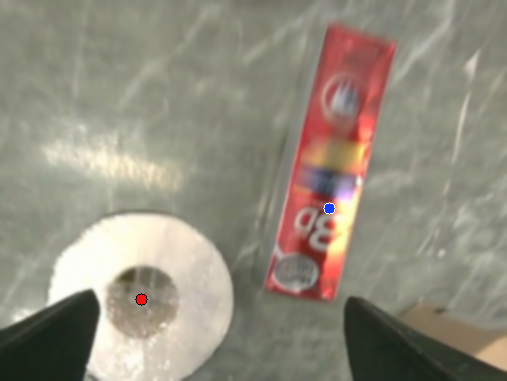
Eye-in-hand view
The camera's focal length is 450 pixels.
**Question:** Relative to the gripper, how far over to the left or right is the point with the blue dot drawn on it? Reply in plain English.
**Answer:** My estimate is 72mm to the right.

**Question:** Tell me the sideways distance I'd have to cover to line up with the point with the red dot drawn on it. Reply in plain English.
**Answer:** 47mm to the left, approximately.

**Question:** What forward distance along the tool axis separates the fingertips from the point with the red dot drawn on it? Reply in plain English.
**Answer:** 53mm in the pointing direction.

